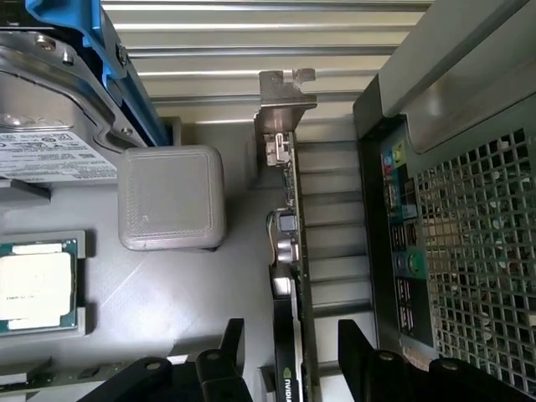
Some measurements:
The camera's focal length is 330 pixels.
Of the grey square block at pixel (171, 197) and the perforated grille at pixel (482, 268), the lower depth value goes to the grey square block.
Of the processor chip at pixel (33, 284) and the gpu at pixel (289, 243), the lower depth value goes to the gpu.
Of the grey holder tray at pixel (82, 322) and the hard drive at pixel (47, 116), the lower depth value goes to the hard drive.
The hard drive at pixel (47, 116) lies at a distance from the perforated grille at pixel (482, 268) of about 18.4 cm.
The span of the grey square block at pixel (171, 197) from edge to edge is 2.8 cm.
